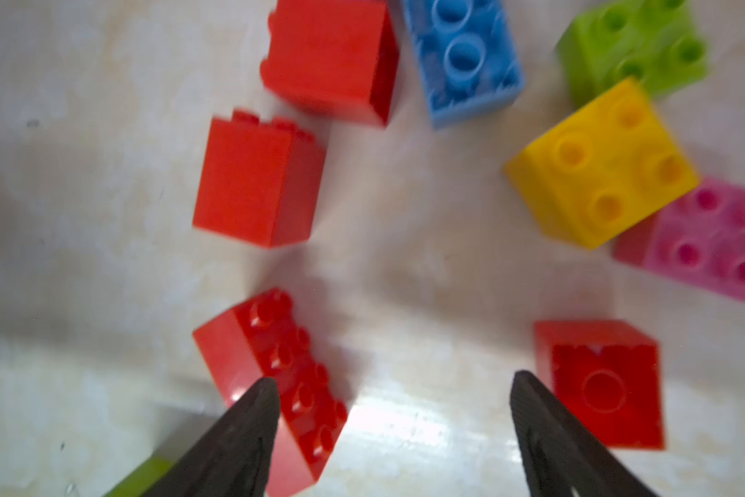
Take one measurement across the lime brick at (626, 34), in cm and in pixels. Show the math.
Real span ≈ 2.8 cm
Edges: (615, 0), (645, 89)
Span in the image = √((645 − 615)² + (89 − 0)²) = 94 px
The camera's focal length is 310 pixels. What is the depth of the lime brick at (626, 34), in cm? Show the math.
Distance = focal length × real span / span in the image = 310 × 2.8 / 94 = 9.2 cm
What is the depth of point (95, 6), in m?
0.16
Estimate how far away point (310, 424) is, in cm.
11.7
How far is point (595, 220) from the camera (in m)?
0.08
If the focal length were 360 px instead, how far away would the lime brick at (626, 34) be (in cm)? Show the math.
Distance = focal length × real span / span in the image = 360 × 2.8 / 94 = 10.7 cm
